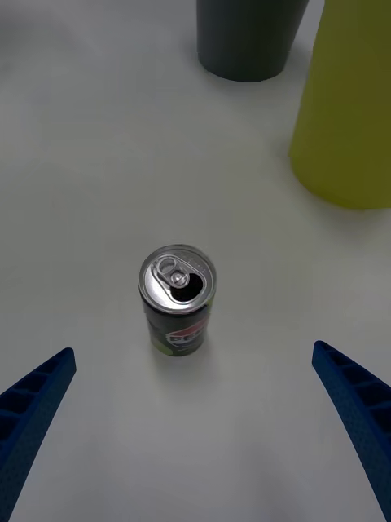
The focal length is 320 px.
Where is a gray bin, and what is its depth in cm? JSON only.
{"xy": [245, 37], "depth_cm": 46.7}
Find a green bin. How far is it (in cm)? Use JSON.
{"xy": [346, 107], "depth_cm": 30.0}
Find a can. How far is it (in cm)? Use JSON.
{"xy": [178, 299], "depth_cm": 20.3}
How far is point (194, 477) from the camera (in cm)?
23.2
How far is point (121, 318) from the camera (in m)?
0.295
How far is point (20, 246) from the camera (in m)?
0.328
